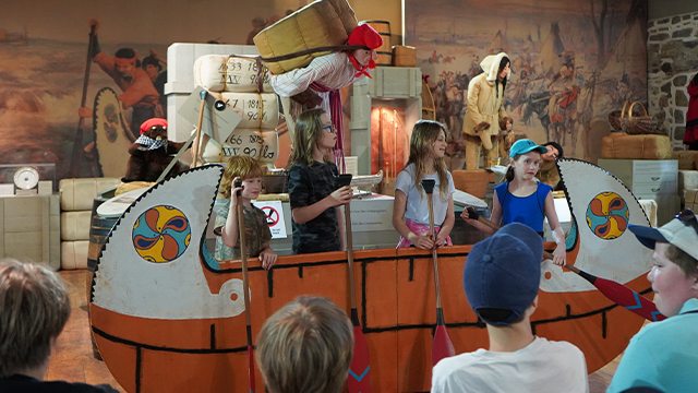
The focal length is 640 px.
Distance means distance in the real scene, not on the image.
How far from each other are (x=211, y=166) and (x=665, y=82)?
9619 millimetres

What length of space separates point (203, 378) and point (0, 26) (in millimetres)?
6479

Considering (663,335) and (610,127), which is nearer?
(663,335)

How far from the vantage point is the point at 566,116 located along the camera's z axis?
10172 millimetres

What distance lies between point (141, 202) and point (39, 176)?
18.7 feet

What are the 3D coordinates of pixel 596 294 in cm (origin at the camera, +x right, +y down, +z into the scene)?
(126, 50, 325)

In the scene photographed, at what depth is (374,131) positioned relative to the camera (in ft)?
28.5

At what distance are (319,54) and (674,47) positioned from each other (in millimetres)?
8596

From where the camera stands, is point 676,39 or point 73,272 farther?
point 676,39

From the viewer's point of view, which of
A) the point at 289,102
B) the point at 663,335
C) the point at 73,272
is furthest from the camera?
the point at 73,272

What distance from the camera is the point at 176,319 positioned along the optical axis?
2723mm

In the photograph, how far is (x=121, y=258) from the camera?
8.75 ft

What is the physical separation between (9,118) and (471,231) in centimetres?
588

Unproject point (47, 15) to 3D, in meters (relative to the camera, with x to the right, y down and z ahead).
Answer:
(-3.60, -2.15, 7.62)

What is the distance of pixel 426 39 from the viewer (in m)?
9.36

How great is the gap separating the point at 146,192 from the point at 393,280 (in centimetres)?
118

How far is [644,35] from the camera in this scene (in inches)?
416

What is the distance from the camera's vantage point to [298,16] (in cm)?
351

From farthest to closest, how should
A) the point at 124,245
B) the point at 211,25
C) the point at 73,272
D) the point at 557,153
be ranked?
the point at 211,25, the point at 73,272, the point at 557,153, the point at 124,245

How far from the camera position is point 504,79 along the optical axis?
8273mm

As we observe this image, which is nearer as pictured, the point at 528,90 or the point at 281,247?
the point at 281,247

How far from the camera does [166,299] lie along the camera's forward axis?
2.71m

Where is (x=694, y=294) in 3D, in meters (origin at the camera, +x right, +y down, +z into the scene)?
(0.86, 0.24, 1.59)
